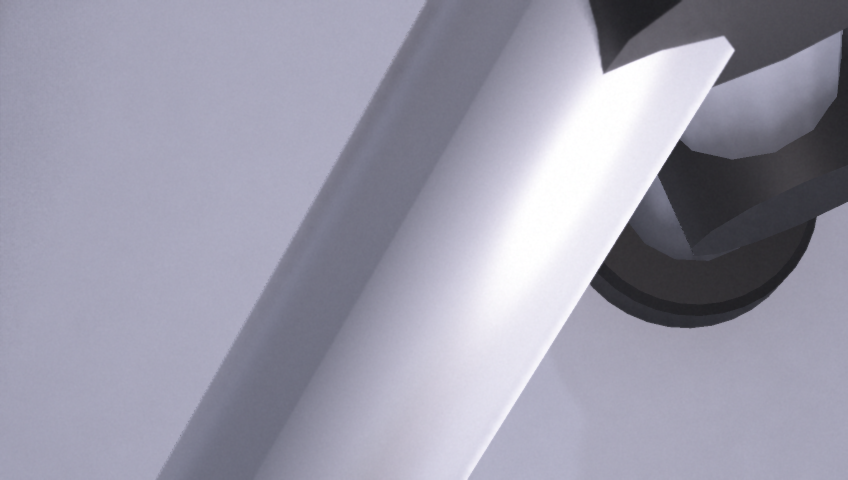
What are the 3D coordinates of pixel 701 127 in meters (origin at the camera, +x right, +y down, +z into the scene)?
(0.083, -0.034, 0.512)

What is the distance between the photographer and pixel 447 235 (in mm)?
347

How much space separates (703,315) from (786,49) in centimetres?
33.6

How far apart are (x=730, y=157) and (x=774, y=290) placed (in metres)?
0.184

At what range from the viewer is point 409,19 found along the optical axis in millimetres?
765

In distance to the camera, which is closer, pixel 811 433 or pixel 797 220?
pixel 797 220

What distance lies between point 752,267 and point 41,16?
13.07 inches

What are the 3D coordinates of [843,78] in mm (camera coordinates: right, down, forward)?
(135, -52, 552)

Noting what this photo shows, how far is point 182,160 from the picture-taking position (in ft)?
2.460

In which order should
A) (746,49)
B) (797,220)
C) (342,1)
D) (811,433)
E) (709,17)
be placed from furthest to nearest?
(342,1), (811,433), (797,220), (746,49), (709,17)

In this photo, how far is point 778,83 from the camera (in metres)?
0.459

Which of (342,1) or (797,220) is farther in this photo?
(342,1)

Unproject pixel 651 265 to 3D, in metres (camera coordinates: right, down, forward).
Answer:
(0.093, 0.010, 0.702)

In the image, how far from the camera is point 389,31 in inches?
30.07

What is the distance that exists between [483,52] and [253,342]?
0.083 m

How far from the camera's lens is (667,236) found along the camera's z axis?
0.679 metres

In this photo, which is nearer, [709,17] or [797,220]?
[709,17]

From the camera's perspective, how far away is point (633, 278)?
2.299ft

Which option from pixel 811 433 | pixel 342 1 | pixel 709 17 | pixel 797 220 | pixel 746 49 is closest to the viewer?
pixel 709 17

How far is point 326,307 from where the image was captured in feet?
1.176

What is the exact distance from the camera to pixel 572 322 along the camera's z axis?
2.402 feet

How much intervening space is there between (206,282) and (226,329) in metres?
0.023

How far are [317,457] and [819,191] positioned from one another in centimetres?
26.3
